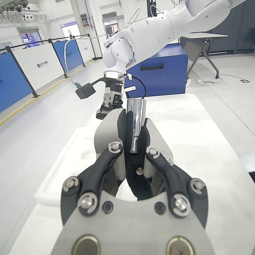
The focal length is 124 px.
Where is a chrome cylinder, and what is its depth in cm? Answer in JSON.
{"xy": [136, 117], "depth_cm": 12.6}
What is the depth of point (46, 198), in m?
0.31
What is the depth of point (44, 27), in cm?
505.6
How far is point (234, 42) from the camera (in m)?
3.47
